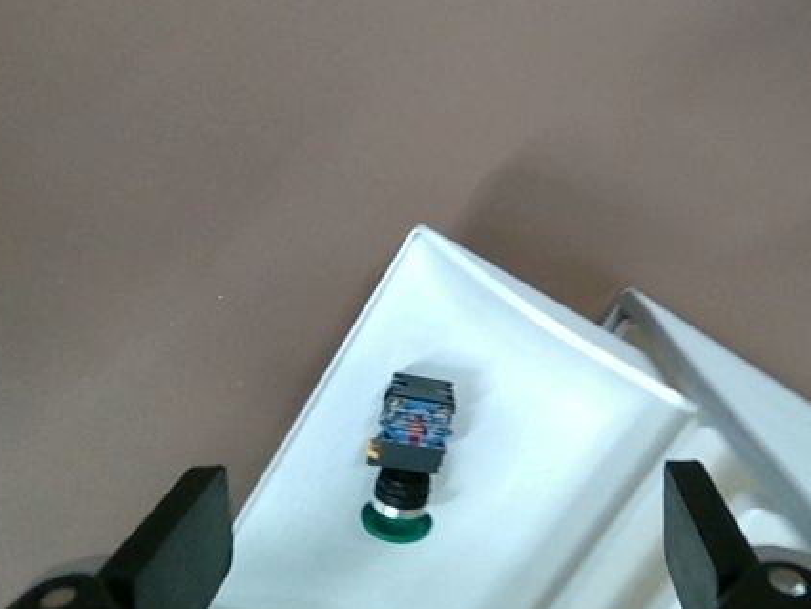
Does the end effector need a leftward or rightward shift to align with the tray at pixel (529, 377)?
Right.
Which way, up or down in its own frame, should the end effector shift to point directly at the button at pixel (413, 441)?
Down.
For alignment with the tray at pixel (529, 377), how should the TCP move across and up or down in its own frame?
Right 3.1 centimeters, down 5.6 centimeters.
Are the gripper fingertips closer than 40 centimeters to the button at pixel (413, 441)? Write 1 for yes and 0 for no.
1
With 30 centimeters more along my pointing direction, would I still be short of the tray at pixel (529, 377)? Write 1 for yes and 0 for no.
0
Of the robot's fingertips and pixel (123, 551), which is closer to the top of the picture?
The robot's fingertips.
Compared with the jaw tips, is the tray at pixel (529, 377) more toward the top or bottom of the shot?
Top.
